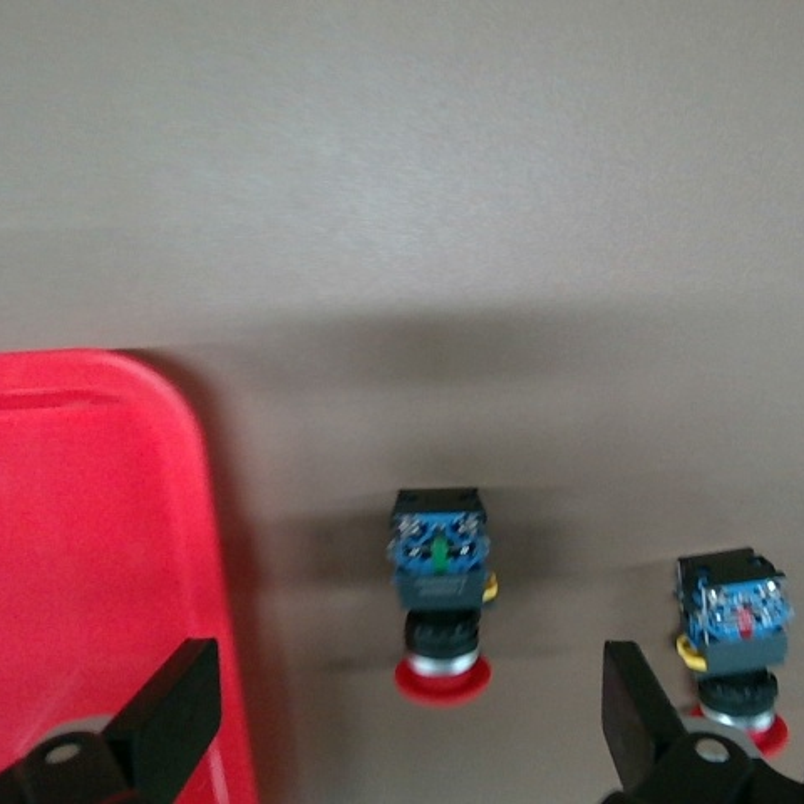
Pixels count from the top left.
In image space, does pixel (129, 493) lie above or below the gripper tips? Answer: In the picture, pixel (129, 493) is above the gripper tips.
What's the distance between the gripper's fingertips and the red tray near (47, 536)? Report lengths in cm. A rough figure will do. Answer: I'd put it at 17 cm.
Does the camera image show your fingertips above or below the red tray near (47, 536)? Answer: The fingertips appear below the red tray near (47, 536) in the camera image.
